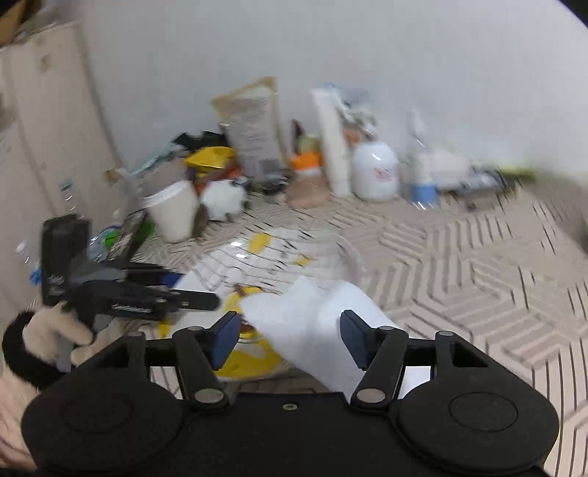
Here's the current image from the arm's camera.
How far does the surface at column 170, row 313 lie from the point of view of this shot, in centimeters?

~26.7 centimetres

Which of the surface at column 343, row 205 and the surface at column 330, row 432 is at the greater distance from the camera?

the surface at column 343, row 205

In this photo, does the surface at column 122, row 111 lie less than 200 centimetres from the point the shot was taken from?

yep

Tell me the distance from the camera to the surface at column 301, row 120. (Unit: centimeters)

~56.4 centimetres

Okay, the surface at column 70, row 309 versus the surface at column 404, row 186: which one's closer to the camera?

the surface at column 70, row 309

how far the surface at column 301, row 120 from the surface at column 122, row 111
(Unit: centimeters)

~80.4 centimetres

